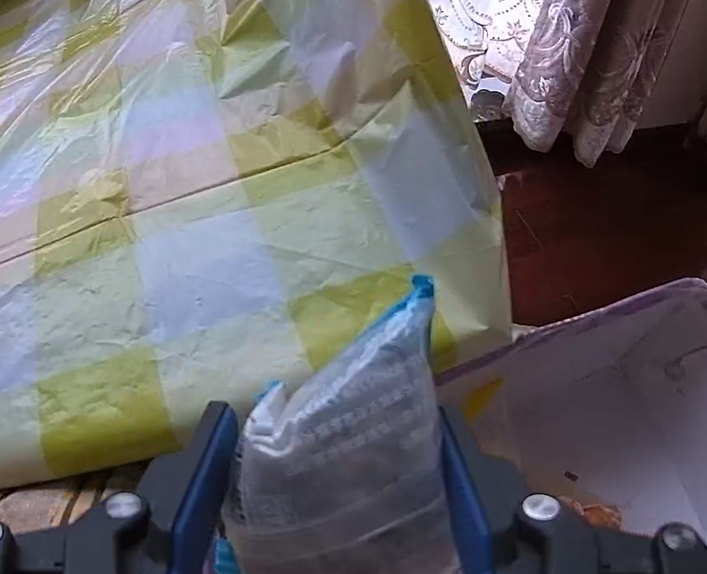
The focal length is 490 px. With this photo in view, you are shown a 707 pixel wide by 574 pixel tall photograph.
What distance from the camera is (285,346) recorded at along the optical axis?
0.606 feet

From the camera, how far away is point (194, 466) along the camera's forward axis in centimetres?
8.9

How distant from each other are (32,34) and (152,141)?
10.86 inches

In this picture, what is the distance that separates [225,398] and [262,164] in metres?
0.12

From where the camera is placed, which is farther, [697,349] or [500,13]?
[500,13]

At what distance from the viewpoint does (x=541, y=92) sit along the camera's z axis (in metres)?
0.94

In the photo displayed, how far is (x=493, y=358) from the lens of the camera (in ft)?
0.71

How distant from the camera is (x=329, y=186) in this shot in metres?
0.23

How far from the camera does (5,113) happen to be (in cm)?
27.3

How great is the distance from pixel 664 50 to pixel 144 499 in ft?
3.86

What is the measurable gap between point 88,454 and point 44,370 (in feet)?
0.14

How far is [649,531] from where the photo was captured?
264mm

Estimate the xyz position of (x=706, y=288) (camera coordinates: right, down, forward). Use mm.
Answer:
(212, 0, 236)

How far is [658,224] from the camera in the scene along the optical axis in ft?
3.76

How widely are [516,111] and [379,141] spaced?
95.8 cm

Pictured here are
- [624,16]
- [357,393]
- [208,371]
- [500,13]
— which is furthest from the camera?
[500,13]

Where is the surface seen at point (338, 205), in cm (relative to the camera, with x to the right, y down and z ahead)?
(-0.7, -3.8, 22.4)

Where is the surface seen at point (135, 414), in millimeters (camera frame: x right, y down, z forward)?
(-82, 48, 165)

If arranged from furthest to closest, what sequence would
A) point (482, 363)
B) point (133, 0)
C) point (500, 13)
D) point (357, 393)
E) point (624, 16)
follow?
point (500, 13), point (624, 16), point (133, 0), point (482, 363), point (357, 393)

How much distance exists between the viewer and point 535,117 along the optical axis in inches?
39.07

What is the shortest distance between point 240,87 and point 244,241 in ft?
0.38

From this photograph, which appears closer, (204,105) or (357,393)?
(357,393)

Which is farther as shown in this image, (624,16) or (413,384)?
(624,16)
